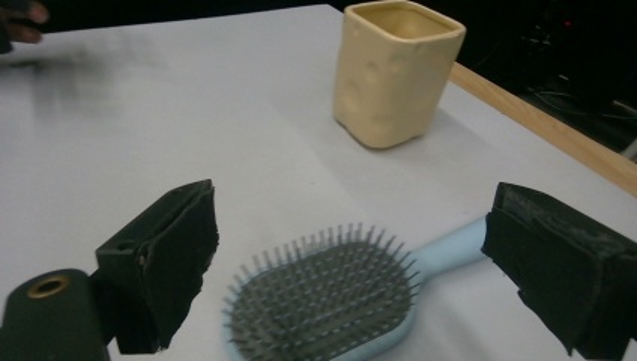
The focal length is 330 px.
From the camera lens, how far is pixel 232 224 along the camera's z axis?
246 millimetres

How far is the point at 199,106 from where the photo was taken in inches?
13.81

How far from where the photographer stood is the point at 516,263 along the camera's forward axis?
7.9cm

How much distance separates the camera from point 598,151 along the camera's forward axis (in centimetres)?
39.0

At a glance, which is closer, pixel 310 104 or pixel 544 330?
pixel 544 330

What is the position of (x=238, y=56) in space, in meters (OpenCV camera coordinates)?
(-0.108, -0.167, 0.440)

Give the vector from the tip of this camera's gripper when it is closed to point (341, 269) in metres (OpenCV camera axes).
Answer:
(0.006, 0.048, 0.087)

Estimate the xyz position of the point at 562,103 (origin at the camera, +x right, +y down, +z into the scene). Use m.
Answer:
(1.289, -0.406, 1.707)

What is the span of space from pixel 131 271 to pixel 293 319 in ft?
0.431

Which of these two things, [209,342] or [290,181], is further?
[290,181]

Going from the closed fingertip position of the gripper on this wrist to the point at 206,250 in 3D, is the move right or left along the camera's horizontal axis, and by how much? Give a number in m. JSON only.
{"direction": "left", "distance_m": 0.038}

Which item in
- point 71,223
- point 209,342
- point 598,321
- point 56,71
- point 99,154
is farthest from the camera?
point 56,71

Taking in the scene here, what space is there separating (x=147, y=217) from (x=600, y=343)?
0.309 feet

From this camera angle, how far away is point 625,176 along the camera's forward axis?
359 mm

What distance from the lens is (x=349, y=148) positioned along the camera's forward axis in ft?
1.055

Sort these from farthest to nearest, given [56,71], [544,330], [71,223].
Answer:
[56,71], [71,223], [544,330]

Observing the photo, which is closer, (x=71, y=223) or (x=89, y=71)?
(x=71, y=223)

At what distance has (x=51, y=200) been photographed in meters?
0.249

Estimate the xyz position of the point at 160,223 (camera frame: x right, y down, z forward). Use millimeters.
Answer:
(-34, 9, 69)

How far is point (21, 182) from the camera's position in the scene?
259mm

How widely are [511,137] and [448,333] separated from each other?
0.249m

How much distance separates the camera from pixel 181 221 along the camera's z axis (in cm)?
7.3

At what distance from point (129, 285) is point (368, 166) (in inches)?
10.26

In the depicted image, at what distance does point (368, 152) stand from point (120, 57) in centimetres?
33.9

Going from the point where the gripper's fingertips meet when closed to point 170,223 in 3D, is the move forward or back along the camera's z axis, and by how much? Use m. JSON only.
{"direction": "back", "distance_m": 0.041}

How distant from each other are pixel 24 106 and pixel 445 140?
0.433 meters

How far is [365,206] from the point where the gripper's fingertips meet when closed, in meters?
0.161
